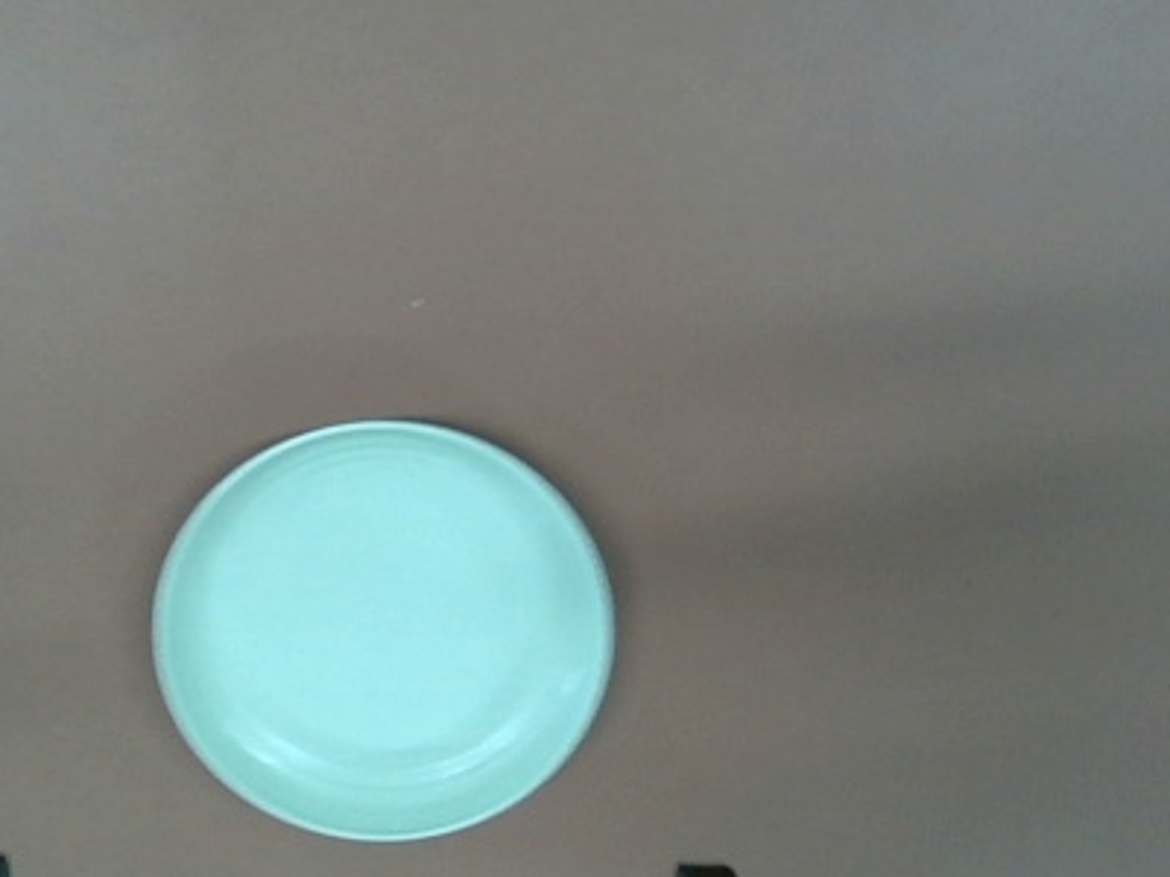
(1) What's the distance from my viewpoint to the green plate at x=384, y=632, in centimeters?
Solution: 51.6 centimeters.
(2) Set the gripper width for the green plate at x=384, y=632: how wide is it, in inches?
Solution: 7.9 inches.
